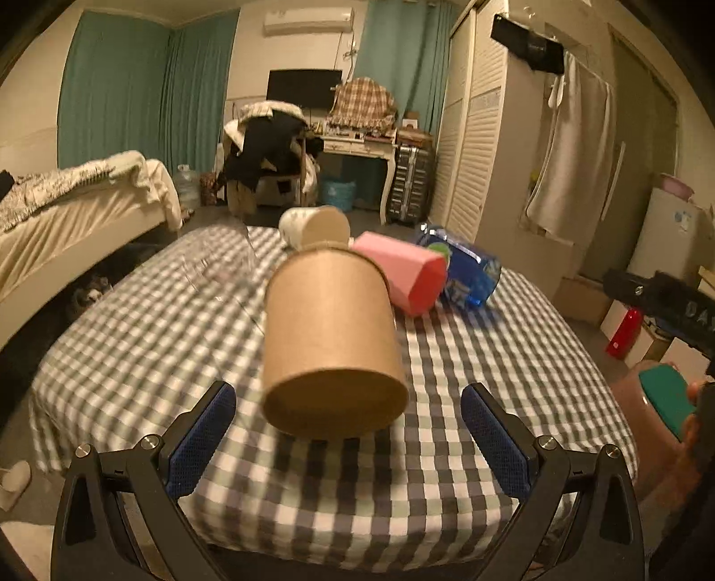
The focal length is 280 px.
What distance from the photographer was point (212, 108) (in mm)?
2182

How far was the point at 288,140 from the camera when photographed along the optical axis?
1.296 metres

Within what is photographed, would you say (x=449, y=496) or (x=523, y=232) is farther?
(x=523, y=232)

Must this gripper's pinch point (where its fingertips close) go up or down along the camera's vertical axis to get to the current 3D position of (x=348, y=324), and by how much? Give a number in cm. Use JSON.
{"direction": "up", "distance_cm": 2.6}

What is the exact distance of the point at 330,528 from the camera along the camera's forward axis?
10.0 cm

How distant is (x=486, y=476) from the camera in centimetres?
12.6

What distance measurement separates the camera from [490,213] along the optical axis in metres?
1.062

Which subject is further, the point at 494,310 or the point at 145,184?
the point at 145,184

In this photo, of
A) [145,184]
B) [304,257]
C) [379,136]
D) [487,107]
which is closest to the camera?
[304,257]

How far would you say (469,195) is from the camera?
1360mm

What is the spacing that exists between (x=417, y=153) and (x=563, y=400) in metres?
2.169

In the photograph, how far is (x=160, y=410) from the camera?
13.5 cm

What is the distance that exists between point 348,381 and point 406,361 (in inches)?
4.29

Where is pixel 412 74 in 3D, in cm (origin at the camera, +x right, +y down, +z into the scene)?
(59.6, -209.9, 179.4)

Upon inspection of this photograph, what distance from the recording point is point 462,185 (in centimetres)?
149.9

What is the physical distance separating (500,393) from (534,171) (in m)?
1.224

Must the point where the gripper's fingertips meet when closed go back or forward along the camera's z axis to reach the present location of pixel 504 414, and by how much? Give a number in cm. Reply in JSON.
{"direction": "back", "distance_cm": 5.3}

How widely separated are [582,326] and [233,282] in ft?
6.135

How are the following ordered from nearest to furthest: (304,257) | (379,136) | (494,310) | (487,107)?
(304,257)
(494,310)
(487,107)
(379,136)

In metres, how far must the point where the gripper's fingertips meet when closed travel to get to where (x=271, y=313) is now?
0.050

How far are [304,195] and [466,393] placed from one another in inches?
73.33

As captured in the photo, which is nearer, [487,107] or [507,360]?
[507,360]

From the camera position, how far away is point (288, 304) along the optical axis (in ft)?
0.439

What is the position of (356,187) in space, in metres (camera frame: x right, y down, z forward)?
(0.090, -1.105, 2.428)

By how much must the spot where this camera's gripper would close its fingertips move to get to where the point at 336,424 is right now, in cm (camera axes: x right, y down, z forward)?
(-0.5, 2.7, 0.2)

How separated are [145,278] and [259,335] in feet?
0.587

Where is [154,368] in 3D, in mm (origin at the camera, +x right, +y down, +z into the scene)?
(-141, 47, 161)
